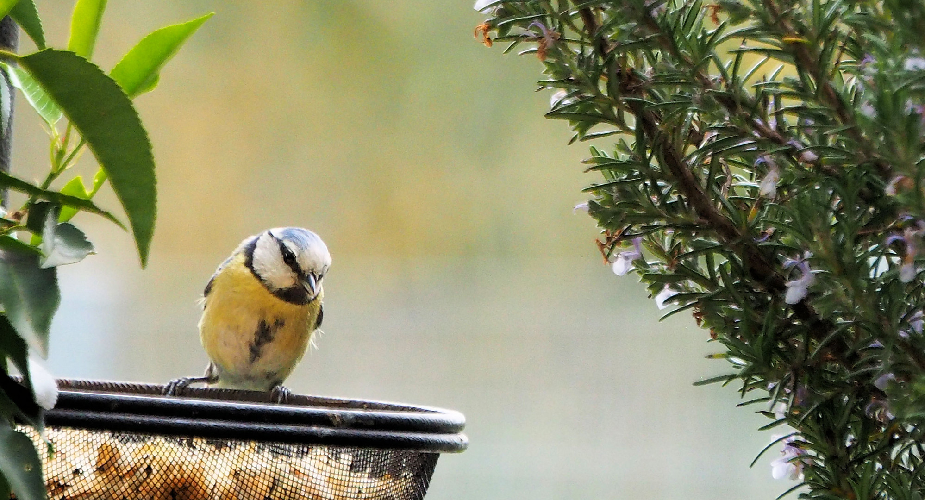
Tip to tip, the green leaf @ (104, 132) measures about 0.085 m.
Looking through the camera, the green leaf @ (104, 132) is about 0.462 m away.
